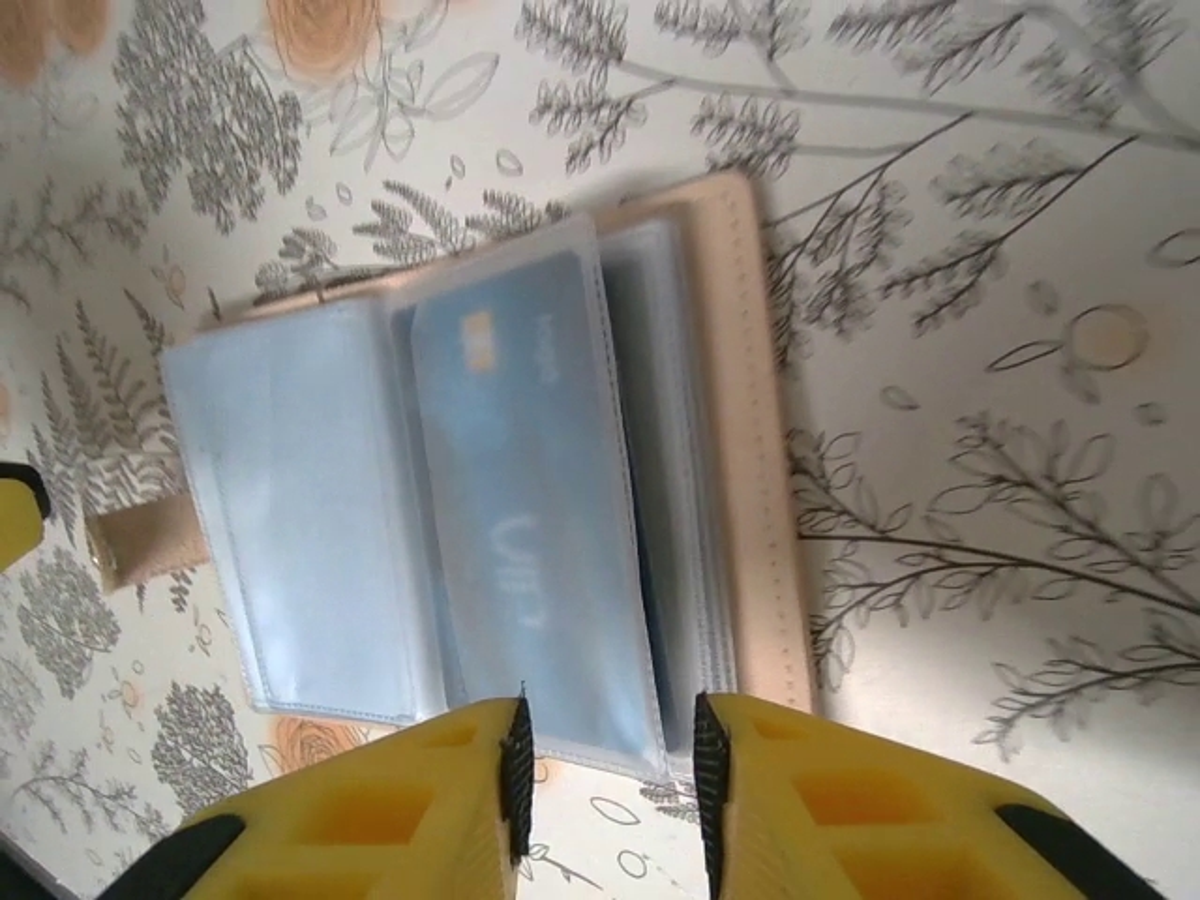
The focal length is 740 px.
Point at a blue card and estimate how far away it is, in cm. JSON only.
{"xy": [518, 488], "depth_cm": 14.0}
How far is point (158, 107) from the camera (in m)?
0.201
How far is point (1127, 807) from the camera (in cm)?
10.5
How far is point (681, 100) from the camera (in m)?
0.126
